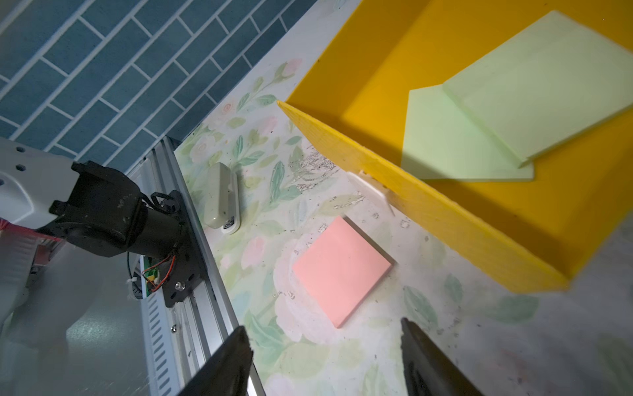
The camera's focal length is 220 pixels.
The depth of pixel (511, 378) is 0.157 m.
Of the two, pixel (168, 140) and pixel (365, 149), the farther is pixel (168, 140).
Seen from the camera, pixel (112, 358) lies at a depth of 0.325 m.
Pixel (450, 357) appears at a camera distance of 0.174 m.
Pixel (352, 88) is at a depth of 0.206 m.
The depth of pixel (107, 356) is 0.332 m.
